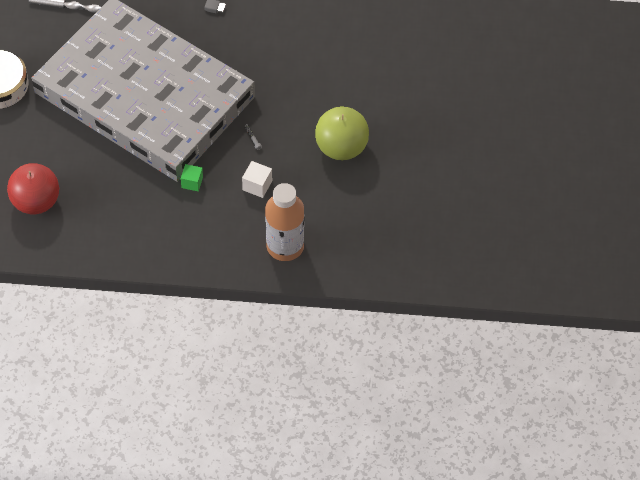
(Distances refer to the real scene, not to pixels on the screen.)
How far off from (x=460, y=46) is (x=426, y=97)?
0.105 metres

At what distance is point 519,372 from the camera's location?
3.403 m

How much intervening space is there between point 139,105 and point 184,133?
3.15 inches

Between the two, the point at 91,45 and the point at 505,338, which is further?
the point at 505,338

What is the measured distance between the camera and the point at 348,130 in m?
2.622

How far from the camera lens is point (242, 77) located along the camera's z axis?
8.862ft

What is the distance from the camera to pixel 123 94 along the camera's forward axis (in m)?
2.684

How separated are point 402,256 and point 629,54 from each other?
482 millimetres

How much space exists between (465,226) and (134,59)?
1.738 feet

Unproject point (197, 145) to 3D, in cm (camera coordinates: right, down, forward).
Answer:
(-17.0, -13.1, 264.5)

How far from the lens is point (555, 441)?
3.333m

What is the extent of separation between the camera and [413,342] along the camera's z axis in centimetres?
343.3

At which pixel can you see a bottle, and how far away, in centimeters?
(284, 223), 250.9 centimeters

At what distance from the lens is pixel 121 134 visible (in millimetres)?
2652

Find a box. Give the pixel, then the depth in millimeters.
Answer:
[144,88], 2690 millimeters

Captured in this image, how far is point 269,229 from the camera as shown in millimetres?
2538

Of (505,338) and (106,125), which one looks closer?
(106,125)

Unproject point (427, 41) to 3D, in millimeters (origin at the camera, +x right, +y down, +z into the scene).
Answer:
(157, -289, 2784)

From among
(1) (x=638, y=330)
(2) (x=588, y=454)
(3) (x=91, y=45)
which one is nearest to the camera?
(1) (x=638, y=330)
